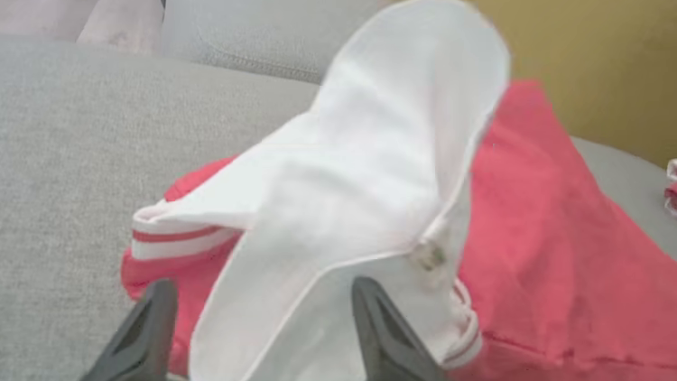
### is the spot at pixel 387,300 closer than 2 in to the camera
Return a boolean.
false

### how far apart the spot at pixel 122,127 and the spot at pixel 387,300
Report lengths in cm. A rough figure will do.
21

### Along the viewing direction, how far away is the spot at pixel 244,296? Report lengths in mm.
103

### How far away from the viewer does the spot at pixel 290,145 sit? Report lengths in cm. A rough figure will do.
12

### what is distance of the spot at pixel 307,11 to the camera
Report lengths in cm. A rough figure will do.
75

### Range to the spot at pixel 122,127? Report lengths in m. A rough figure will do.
0.24

